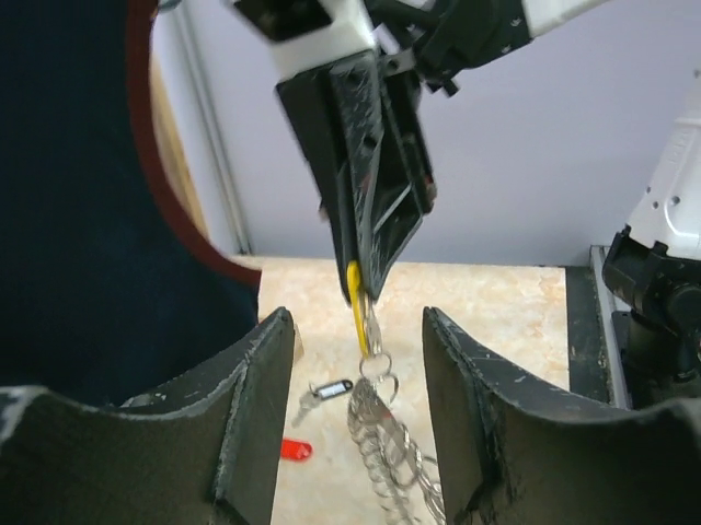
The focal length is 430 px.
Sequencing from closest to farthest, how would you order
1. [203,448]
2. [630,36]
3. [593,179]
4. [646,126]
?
[203,448]
[630,36]
[646,126]
[593,179]

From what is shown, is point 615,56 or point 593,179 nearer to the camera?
point 615,56

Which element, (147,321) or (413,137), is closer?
(413,137)

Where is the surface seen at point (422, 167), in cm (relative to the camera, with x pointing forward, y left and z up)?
(25.6, -4.0, 5.7)

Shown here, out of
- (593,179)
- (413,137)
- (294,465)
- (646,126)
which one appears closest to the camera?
(413,137)

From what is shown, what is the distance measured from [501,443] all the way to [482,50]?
0.28m

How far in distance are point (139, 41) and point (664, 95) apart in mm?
671

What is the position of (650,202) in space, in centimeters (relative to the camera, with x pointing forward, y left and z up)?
(38.6, -26.8, 5.5)

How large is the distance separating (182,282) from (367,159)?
0.22 m

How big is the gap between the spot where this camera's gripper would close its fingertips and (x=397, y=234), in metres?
0.12

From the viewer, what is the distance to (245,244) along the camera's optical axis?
40.10 inches

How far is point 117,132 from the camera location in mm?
310

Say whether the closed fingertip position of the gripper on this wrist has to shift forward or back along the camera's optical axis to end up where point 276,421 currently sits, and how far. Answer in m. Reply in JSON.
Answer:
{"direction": "back", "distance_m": 0.032}

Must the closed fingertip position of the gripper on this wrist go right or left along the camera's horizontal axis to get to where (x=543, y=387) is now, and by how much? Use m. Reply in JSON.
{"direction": "right", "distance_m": 0.035}

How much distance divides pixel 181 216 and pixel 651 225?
410 mm

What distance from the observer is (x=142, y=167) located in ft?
1.06

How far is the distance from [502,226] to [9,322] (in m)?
0.71

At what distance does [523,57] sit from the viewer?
64.4 cm

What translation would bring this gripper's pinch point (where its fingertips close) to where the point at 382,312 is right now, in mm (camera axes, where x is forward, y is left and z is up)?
(499, -39, -55)

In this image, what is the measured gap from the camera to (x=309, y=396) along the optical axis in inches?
19.91

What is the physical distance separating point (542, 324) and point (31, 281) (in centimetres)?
56.1

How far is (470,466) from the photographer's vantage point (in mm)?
85

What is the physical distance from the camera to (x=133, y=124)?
1.019 feet

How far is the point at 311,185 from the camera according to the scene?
0.89 m

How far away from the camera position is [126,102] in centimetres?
30.5

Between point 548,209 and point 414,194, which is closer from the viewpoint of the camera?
point 414,194

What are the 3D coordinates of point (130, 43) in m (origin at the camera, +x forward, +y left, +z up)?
(0.292, 0.155, 0.152)
